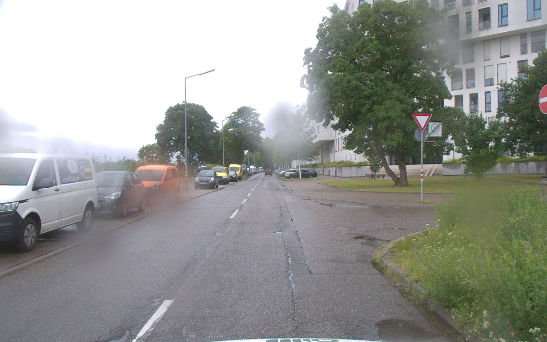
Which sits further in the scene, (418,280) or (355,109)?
(355,109)

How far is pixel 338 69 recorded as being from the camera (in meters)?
29.5

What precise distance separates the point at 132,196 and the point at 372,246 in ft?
31.8

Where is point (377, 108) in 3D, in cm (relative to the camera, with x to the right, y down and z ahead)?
(603, -345, 2781)

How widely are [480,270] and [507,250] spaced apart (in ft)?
1.86

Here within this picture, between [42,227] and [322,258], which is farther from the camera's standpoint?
[42,227]

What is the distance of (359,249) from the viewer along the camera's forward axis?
29.1ft

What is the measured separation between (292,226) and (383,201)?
31.0 feet

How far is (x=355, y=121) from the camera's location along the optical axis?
30778 millimetres

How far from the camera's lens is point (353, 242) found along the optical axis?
9.65 metres

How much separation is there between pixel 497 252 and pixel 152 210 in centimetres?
1613

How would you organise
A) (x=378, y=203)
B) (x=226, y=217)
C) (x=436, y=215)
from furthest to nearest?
1. (x=378, y=203)
2. (x=226, y=217)
3. (x=436, y=215)

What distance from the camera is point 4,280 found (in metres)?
7.03

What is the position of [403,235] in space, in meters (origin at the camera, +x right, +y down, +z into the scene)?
(2.87, 1.46, 10.49)

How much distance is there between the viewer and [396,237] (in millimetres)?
10037

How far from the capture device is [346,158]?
7841cm

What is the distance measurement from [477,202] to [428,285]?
373cm

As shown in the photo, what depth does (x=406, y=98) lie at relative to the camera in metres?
29.1

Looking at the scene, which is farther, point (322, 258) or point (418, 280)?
point (322, 258)

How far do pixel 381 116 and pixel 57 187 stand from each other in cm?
2040

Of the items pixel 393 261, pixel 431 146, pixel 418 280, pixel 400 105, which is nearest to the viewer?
pixel 418 280

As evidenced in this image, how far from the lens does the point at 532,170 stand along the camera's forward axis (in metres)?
48.8

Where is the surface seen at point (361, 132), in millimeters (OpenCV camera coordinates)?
(5197, -2124, 28541)
